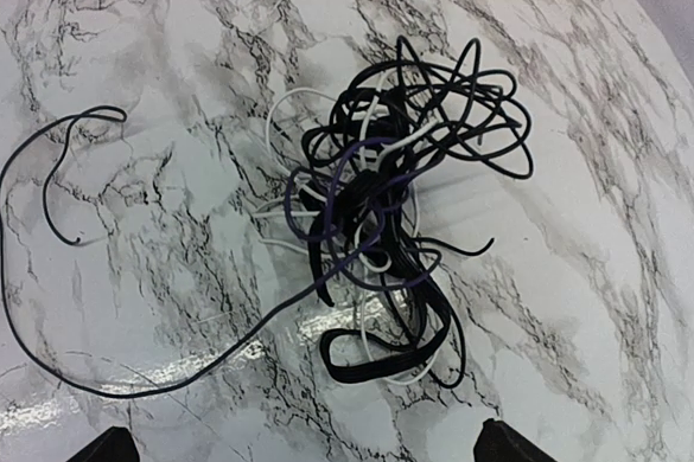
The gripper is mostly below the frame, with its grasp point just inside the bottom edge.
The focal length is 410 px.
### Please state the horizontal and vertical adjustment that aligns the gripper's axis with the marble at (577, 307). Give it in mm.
Shift 149 mm right and 24 mm down.

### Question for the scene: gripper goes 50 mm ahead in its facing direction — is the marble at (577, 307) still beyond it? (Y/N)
Y

